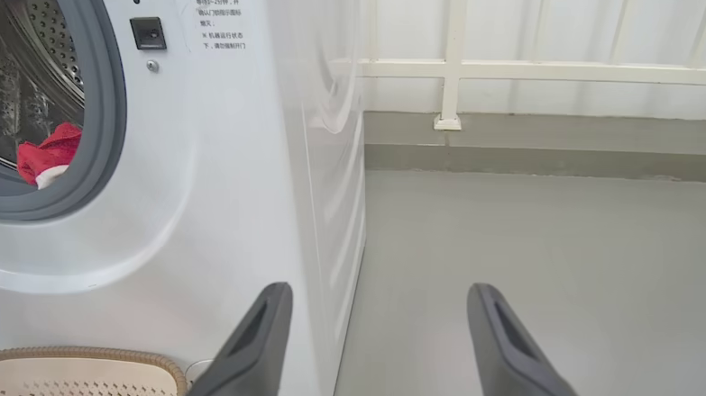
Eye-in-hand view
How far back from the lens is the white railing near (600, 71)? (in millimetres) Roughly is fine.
1010 mm.

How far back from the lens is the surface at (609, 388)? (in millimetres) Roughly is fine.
545 mm.

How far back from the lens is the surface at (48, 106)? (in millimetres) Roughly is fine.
683 mm.

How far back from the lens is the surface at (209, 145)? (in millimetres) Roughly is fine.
335 mm.

